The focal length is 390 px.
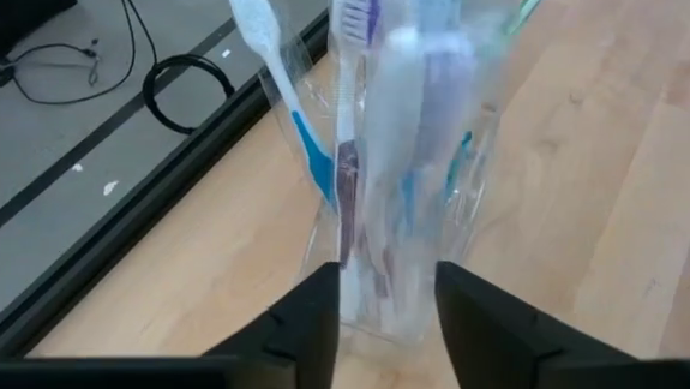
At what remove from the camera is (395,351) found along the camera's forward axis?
21.5 centimetres

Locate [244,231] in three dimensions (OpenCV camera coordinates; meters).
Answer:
(-0.067, 0.025, 0.260)

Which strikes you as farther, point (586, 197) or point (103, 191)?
point (103, 191)

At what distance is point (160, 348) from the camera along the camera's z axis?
0.225 meters

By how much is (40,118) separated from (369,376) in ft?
6.211

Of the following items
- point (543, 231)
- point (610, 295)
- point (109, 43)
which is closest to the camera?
point (610, 295)

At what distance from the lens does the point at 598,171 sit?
0.863 feet

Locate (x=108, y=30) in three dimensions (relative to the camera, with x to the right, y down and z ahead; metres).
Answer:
(-1.101, -0.763, 1.833)

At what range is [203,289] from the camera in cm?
24.2

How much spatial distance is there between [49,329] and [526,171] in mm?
323

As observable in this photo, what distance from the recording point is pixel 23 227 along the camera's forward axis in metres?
1.328

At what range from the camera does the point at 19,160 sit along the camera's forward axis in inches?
58.16

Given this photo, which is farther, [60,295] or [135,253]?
[135,253]

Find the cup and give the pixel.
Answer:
(383, 203)

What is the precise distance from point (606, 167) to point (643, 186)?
0.083 feet

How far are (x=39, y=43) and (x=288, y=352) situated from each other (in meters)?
2.356

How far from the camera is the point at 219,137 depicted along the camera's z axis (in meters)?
0.282

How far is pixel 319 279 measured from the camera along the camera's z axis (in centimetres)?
9.2
